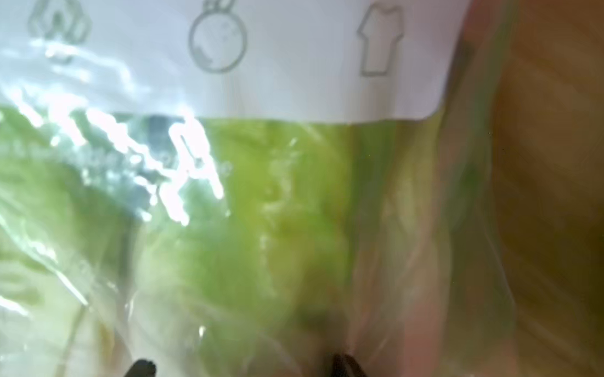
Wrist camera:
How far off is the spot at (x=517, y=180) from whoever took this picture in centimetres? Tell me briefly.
The spot at (x=517, y=180) sits about 17.4 centimeters away.
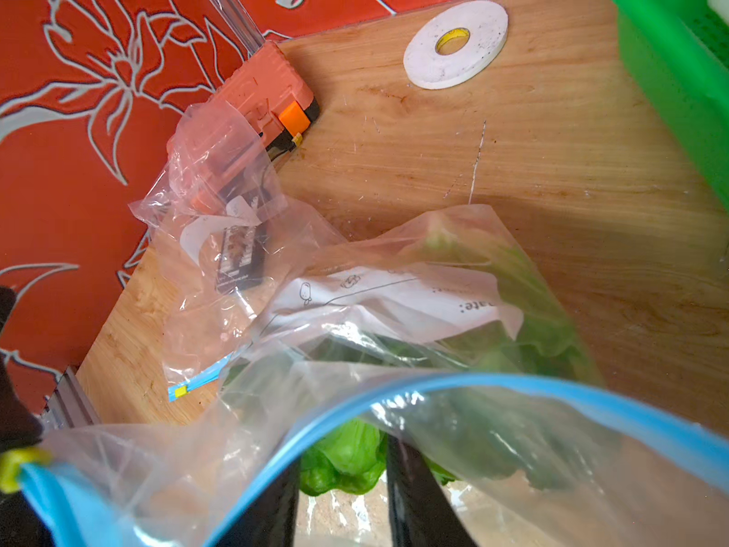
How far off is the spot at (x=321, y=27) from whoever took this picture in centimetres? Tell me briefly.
The spot at (x=321, y=27) sits about 57.7 centimeters away.
